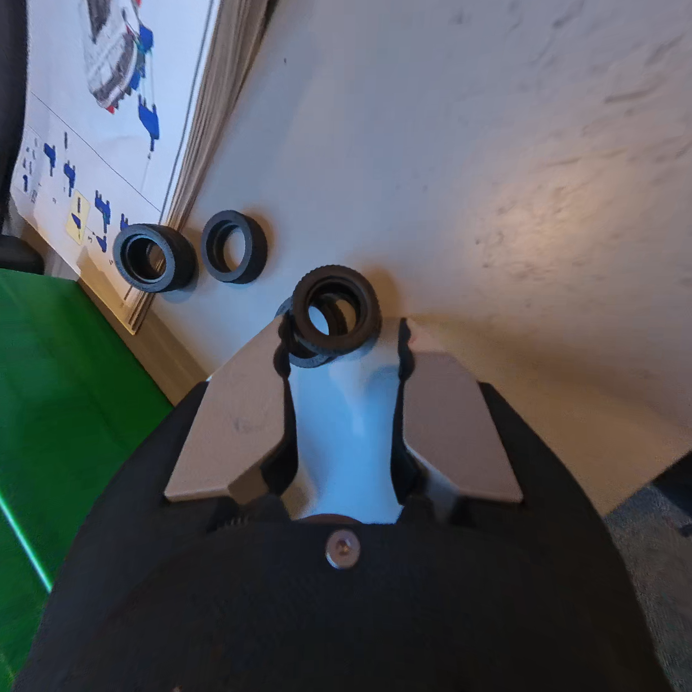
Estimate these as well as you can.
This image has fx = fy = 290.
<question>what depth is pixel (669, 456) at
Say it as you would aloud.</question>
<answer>twelve centimetres</answer>
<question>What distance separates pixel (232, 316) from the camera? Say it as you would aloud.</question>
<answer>twenty centimetres</answer>
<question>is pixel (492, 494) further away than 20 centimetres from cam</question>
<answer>no</answer>
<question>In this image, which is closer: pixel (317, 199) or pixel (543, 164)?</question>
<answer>pixel (543, 164)</answer>
